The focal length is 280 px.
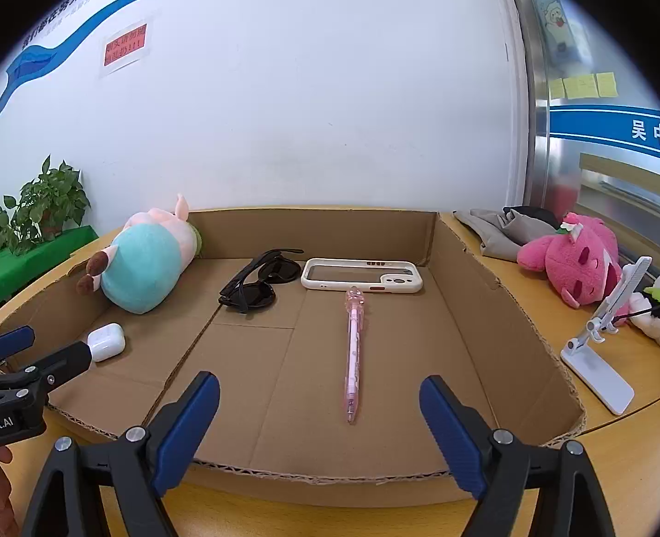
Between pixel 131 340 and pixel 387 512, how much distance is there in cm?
27.8

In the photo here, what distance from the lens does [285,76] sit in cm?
72.1

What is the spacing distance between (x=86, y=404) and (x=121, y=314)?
0.149 meters

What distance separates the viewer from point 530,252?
0.410 m

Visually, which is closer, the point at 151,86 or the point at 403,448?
the point at 403,448

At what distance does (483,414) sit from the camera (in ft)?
0.553

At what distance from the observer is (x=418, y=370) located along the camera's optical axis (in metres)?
0.218

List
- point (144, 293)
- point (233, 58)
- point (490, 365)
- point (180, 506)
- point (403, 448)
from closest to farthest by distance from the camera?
1. point (180, 506)
2. point (403, 448)
3. point (490, 365)
4. point (144, 293)
5. point (233, 58)

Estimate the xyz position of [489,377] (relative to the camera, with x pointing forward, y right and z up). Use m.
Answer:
(0.186, 0.128, -0.083)

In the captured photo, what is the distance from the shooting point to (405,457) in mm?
144

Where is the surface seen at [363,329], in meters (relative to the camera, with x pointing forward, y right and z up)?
(0.272, 0.033, -0.059)

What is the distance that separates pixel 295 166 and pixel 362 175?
8.20 inches

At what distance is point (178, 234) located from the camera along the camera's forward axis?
33.0 centimetres

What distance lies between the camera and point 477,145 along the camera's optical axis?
0.771m

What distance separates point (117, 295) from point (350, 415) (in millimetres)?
267

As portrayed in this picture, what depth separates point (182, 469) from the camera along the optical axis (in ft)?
0.199

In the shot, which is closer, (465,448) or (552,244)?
(465,448)
